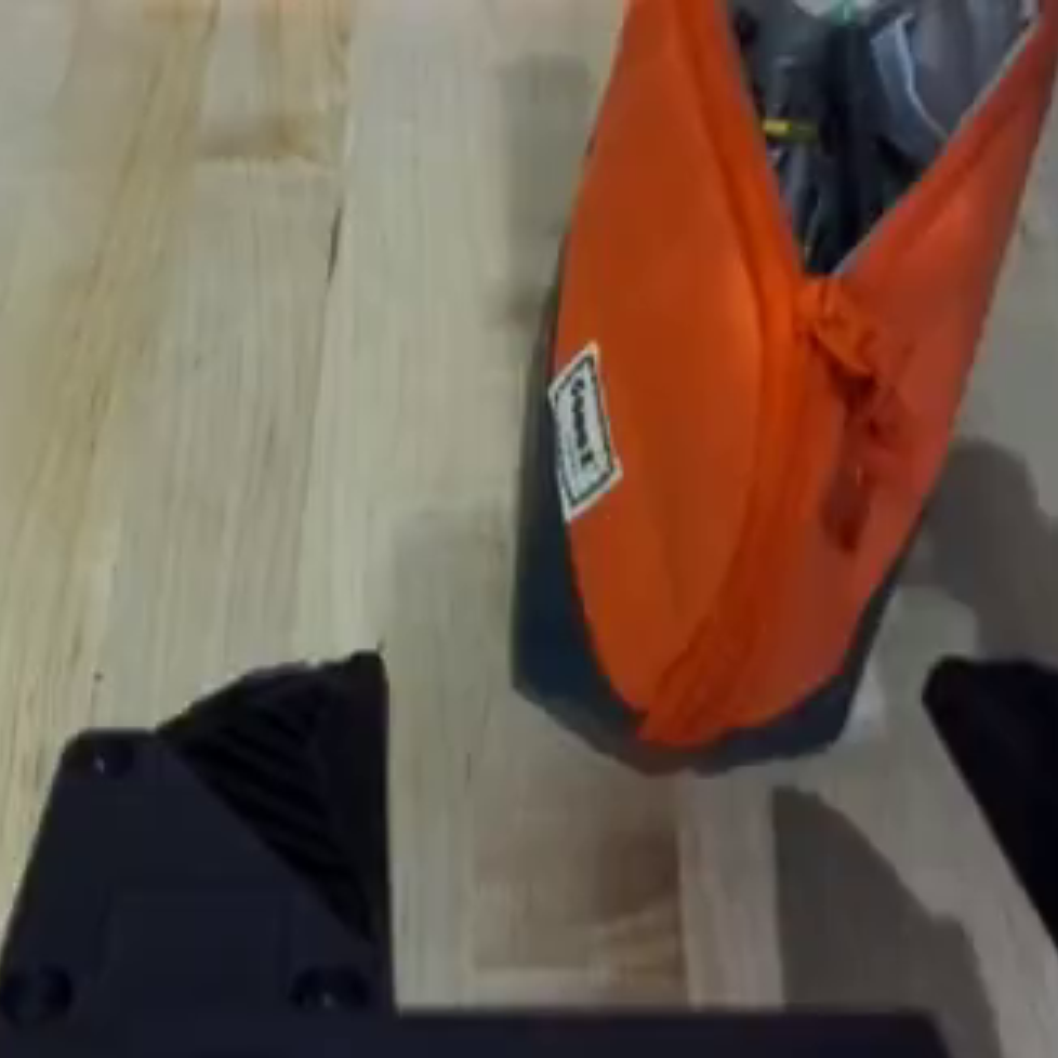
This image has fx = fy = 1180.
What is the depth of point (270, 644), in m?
0.287
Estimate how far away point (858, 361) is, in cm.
21.0
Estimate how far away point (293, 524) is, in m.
0.303
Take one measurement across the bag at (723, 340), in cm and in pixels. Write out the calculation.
Real size ≈ 9.2 cm
Endpoints: (558, 294), (955, 405)
Apparent size = √((955 − 558)² + (405 − 294)²) = 412 px
